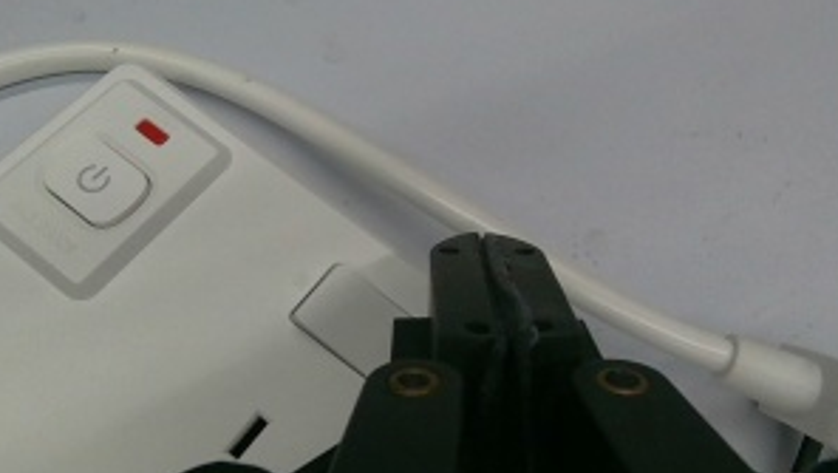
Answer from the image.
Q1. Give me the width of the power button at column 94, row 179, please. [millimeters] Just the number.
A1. 12

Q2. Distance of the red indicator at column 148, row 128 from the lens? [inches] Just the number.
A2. 4.6

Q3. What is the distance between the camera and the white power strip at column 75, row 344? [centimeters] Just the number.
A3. 10.3

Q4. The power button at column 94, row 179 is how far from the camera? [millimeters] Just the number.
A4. 111

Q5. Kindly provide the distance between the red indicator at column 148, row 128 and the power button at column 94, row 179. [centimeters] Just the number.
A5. 1.4

